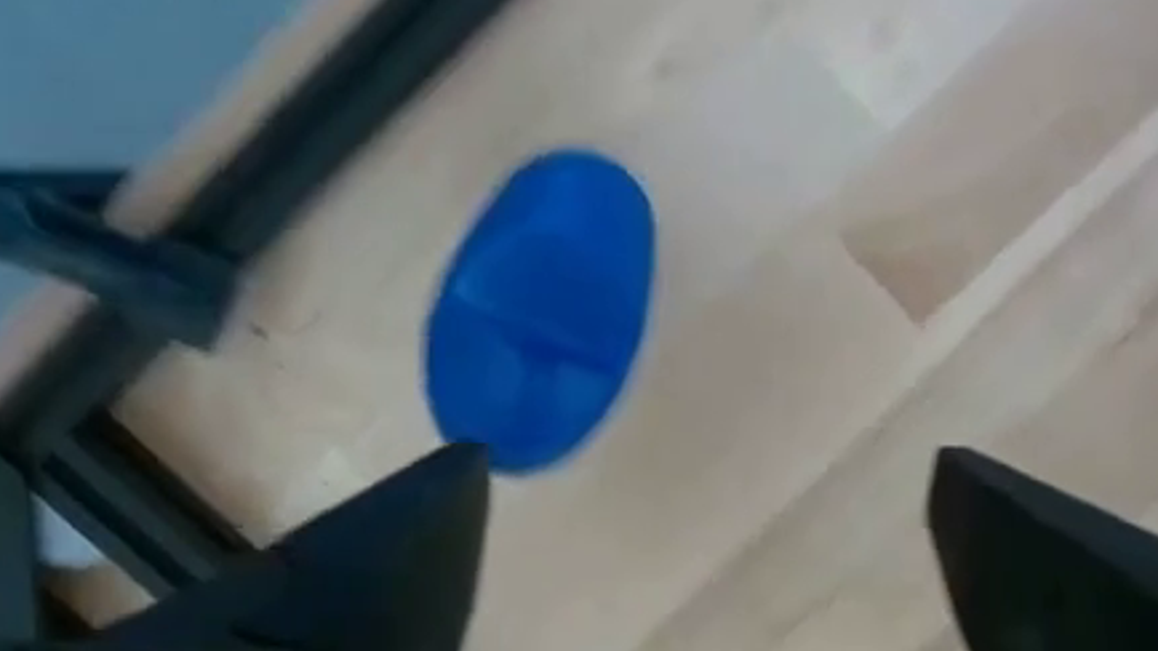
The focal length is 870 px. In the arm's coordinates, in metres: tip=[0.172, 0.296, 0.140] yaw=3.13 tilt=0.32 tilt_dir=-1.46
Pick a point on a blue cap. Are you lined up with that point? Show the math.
Blue cap: at (542, 308)
Spot straight below the gripper: (693, 385)
Gap right in the image ≈ -0.030 m
Gap up in the image ≈ 0.023 m
Image right, in the arm's axes = (cos(yaw), sin(yaw)) = (cos(3.13), sin(3.13)) = (-1.000, 0.012)
Image up, in the arm's axes = (-sin(yaw), cos(yaw)) = (-0.012, -1.000)
Move = gap right · image right + gap up · image up = -0.030 · (-1.000, 0.012) + 0.023 · (-0.012, -1.000) = (0.030, -0.023) m
Goal = tip + move = (0.172, 0.296) + (0.030, -0.023) = (0.202, 0.273) m
Length of the move = √(0.030² + (-0.023)²) = 0.038 m
Lined up (within 0.02 m)? 0.038 ≥ 0.02, so no
